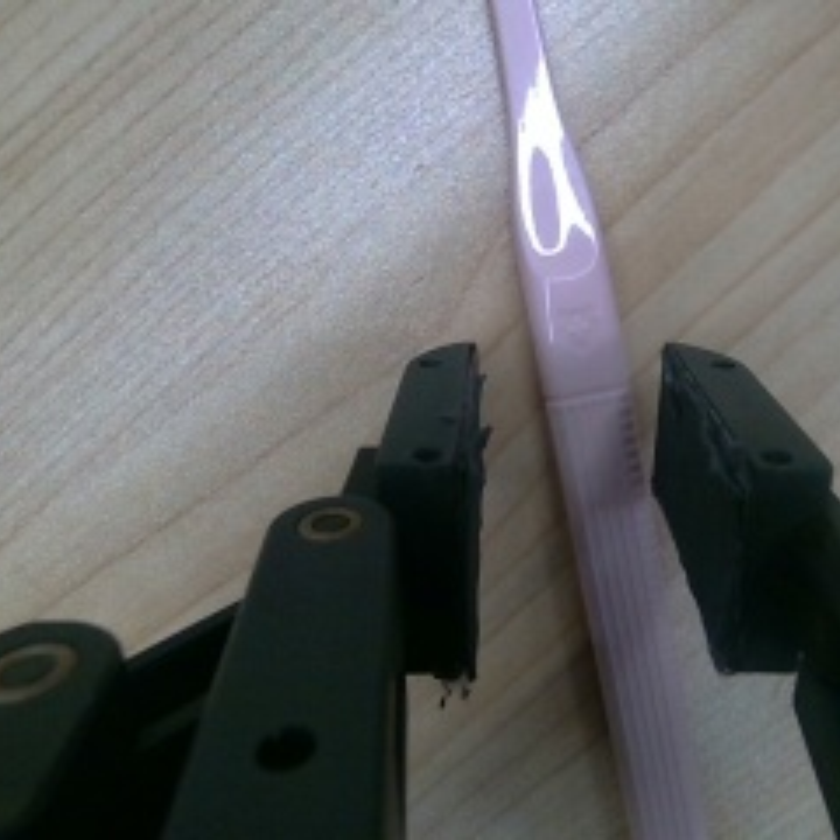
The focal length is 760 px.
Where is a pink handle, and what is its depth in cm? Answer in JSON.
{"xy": [579, 421], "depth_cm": 11.5}
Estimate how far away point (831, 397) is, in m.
0.120
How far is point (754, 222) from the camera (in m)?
0.115
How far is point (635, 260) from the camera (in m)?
0.115
